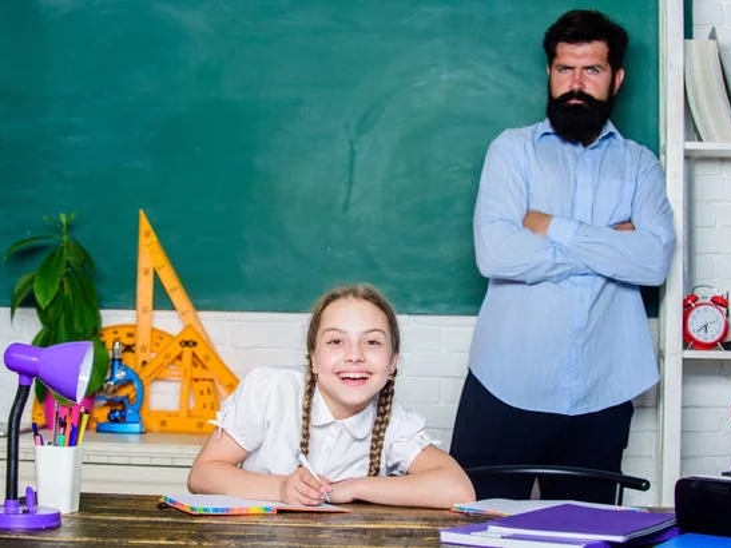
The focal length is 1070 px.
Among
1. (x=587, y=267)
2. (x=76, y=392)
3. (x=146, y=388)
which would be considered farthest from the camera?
(x=146, y=388)

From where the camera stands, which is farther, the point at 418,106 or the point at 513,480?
the point at 418,106

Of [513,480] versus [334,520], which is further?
[513,480]

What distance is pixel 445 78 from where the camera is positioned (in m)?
3.36

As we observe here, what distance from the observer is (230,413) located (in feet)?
6.80

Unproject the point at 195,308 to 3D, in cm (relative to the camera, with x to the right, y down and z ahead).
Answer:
(-54, 11, 340)

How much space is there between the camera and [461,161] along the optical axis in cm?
335

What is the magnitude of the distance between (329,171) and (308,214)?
0.50ft

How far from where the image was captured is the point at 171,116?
3.45 meters

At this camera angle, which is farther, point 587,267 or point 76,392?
point 587,267

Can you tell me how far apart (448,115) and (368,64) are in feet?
0.99

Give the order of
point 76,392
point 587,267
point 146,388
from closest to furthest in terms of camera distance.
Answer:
point 76,392 → point 587,267 → point 146,388

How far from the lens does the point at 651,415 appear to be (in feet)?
10.8

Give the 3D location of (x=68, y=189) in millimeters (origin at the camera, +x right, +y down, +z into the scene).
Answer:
(-957, -274, 3464)

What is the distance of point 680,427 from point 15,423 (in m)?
2.18

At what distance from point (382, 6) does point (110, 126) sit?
96 centimetres

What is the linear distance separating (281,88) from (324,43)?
20 centimetres

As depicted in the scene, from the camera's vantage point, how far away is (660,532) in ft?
4.60

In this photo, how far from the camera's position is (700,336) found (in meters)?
3.11

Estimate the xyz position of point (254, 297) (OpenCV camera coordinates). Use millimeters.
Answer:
(-350, 74, 3388)

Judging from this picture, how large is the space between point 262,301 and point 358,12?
3.16 feet

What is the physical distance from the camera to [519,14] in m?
3.35

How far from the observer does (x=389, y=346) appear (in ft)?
6.80
